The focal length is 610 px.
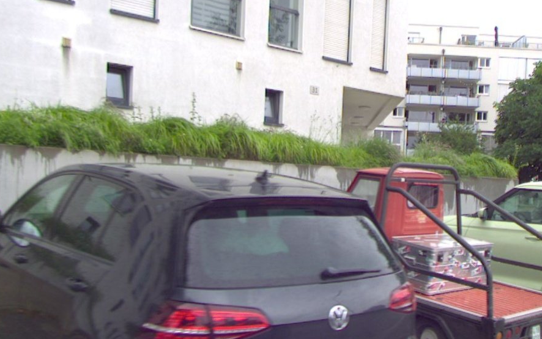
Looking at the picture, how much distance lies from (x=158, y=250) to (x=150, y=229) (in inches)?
4.8

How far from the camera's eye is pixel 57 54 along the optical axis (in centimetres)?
1228

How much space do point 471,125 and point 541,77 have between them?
12136mm

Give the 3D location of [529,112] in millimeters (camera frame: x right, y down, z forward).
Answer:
(19404, -4117, 44181)

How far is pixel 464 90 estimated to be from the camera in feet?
204

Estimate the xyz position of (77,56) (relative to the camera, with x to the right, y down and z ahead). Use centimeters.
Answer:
(-376, -213, 1250)

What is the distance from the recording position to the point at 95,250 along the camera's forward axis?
10.2ft

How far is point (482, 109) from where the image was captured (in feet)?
208

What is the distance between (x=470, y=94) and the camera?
214ft

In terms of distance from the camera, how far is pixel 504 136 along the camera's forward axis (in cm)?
5039

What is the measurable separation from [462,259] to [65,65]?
9.63 m

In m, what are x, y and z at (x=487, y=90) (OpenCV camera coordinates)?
(23.13, -8.09, 63.40)

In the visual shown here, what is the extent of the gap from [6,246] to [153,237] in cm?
208

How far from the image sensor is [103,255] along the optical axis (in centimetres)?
298

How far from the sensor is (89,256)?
309 cm

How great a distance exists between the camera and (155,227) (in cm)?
277

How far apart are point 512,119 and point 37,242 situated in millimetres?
46708
